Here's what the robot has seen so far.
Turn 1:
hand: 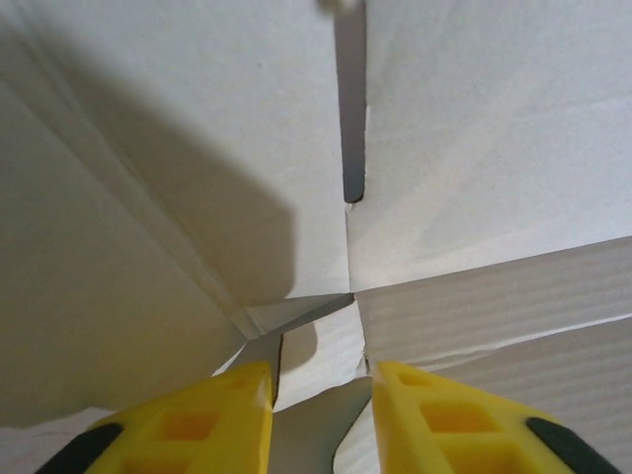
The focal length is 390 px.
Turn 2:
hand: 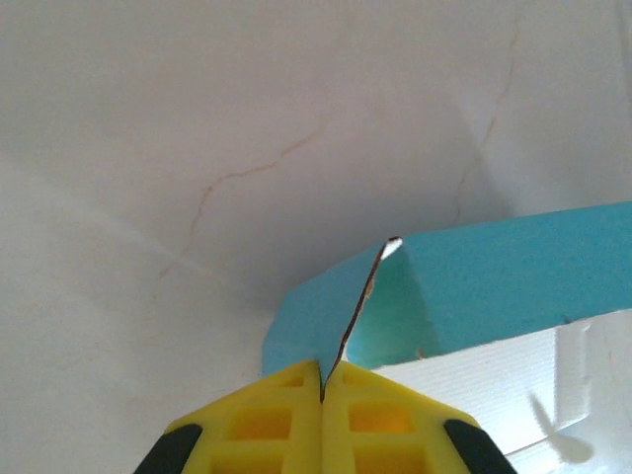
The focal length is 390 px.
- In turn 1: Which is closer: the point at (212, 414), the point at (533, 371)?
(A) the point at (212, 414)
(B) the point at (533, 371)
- A
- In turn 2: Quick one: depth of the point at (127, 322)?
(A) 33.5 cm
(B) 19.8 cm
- B
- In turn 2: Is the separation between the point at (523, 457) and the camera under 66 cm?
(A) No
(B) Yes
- B
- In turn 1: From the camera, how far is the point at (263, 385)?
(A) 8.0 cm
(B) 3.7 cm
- A
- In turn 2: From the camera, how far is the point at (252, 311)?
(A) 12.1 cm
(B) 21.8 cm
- B
